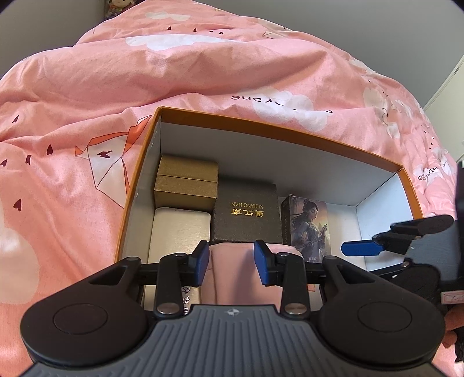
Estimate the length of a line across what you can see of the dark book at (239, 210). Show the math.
Physical size ≈ 7.2 cm
Edge pixels: (213, 211), (278, 210)
Size in pixels = sqrt((278 - 213)^2 + (211 - 210)^2) = 65 px
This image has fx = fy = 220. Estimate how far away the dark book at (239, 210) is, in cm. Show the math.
Depth = focal length * physical size / size in pixels = 220 * 7.2 / 65 = 24.4 cm
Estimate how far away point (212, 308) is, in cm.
6.1
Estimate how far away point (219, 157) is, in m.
0.213
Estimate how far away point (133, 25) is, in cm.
40.9
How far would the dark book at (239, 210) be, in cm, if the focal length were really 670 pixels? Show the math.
Depth = focal length * physical size / size in pixels = 670 * 7.2 / 65 = 74.2 cm
